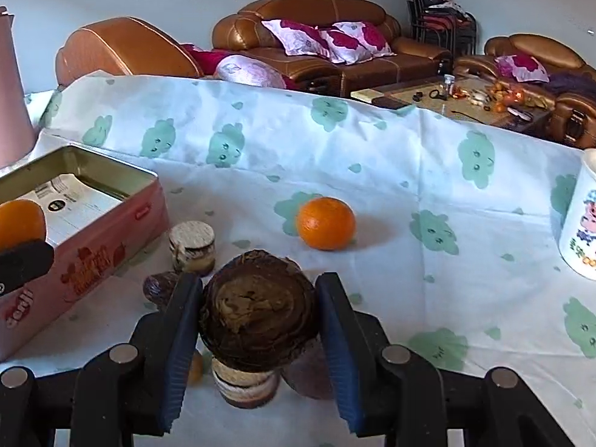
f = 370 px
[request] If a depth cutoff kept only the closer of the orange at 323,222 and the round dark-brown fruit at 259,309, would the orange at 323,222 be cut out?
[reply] yes
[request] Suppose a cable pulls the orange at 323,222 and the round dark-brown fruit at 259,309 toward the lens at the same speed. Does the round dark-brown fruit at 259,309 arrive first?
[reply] yes
